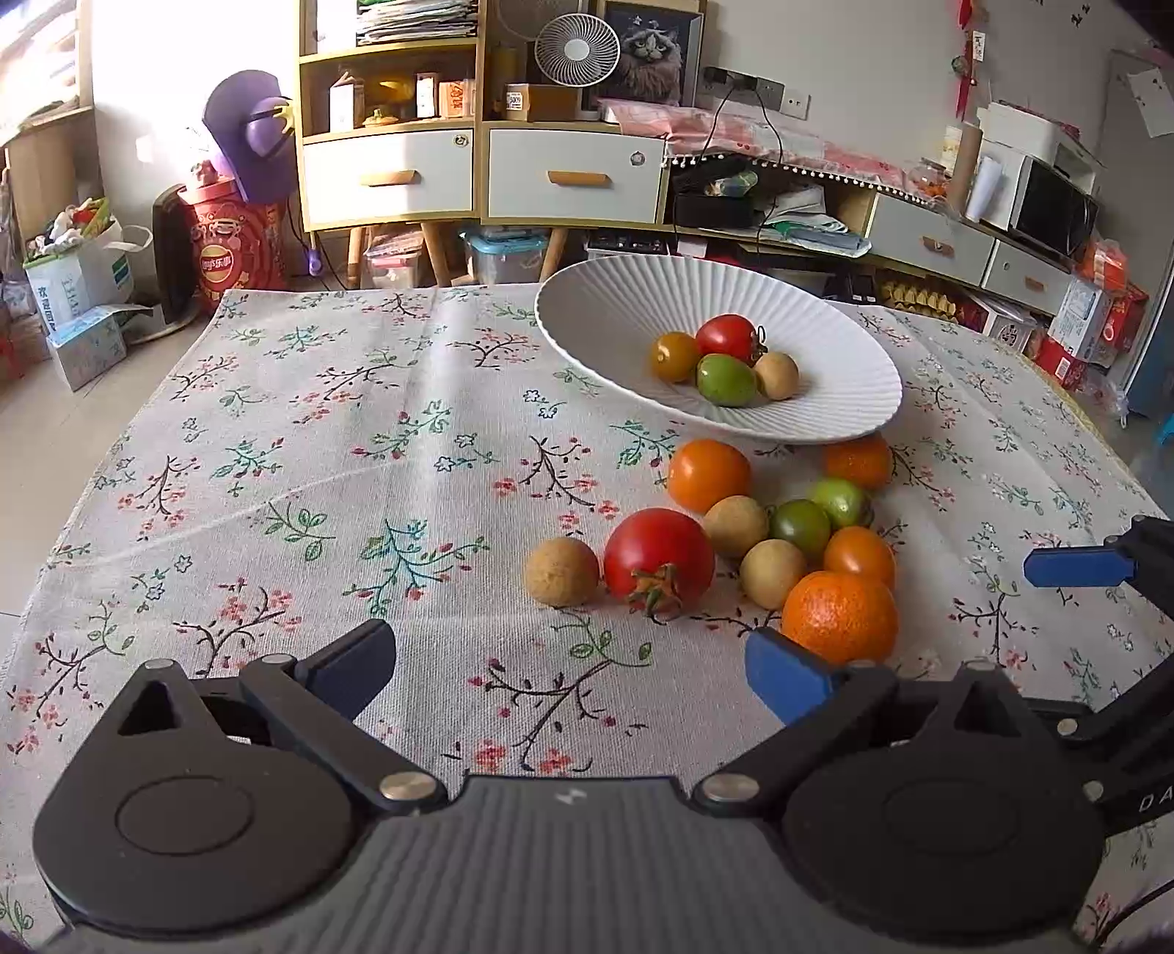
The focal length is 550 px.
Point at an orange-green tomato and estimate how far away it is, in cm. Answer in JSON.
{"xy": [674, 356], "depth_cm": 28.0}
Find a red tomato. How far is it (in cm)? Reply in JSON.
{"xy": [658, 558], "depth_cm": 17.6}
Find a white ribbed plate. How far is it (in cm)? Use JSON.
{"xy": [605, 310], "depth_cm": 31.6}
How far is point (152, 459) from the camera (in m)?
0.23
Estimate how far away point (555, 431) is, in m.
0.26
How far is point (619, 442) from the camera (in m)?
0.26
